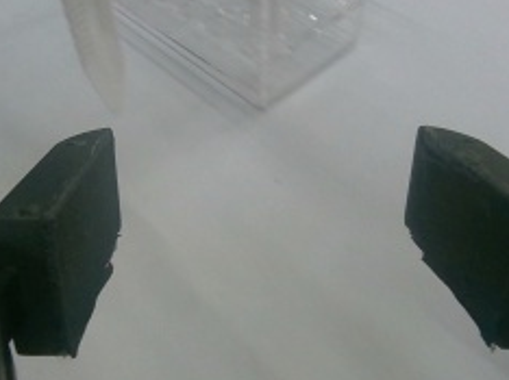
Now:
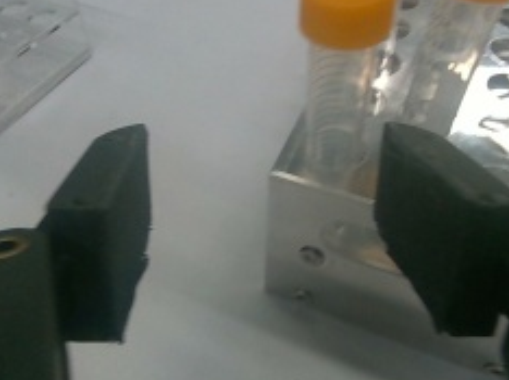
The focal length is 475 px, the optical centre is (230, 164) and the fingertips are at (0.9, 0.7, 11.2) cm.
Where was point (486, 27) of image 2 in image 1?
out of view
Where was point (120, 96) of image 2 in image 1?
[377, 92]
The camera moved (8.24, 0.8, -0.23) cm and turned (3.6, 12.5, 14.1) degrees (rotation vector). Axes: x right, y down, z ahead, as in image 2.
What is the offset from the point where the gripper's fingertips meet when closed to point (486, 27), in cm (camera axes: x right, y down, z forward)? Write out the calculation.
Same point in image 1: out of view, so can't triangulate
Depth by eye ≈ 12.0 cm
Right of the camera = (x − centre x) × depth ÷ focal length = (486 − 230) × 12.0 ÷ 475 = 6.5 cm
Down from the camera = (y − centre y) × depth ÷ focal length = (27 − 164) × 12.0 ÷ 475 = -3.5 cm
Offset = (right, down, depth) − fingertips = (6.5, -3.5, 12.0) − (0.9, 0.7, 11.2) = (5.6, -4.2, 0.8) cm
Is that point where the fingertips would close? no
